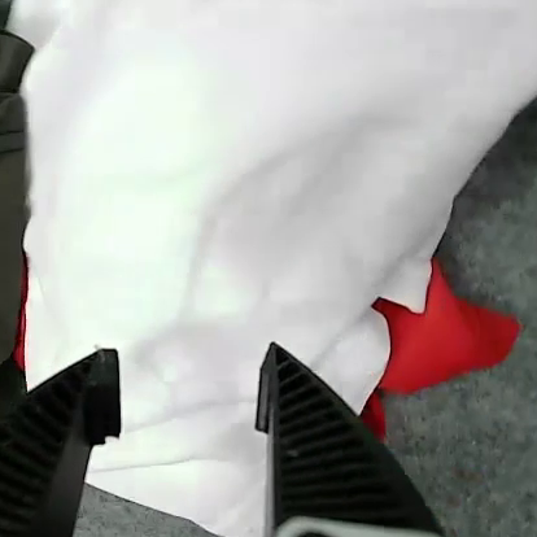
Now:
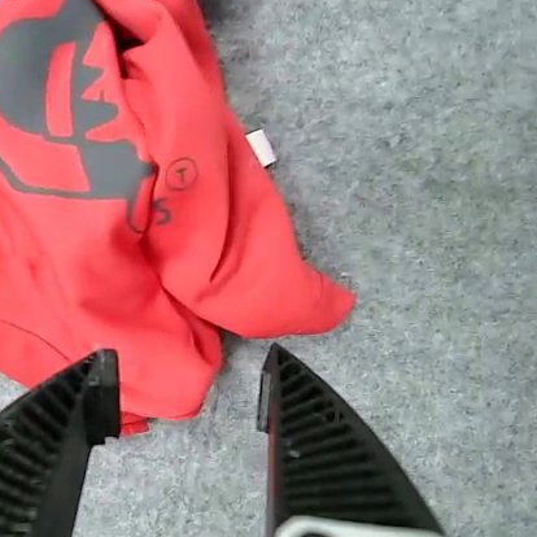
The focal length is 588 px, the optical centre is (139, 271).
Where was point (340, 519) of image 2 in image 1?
on the gripper
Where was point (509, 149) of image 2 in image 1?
out of view
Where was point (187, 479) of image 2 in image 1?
hidden
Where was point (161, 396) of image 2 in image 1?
hidden
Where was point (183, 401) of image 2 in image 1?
hidden
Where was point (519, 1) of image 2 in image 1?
out of view
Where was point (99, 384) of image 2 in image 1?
on the gripper
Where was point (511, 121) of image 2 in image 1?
out of view
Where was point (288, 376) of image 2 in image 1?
on the gripper
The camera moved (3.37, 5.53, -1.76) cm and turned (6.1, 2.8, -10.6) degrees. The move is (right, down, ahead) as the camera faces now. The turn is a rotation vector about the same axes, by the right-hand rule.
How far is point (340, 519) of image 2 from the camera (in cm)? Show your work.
Match in image 1: it moves with the camera, so can't triangulate
Estimated depth ≈ 8.1 cm
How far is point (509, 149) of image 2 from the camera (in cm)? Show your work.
Match in image 1: out of view, so can't triangulate
Estimated depth ≈ 22.1 cm
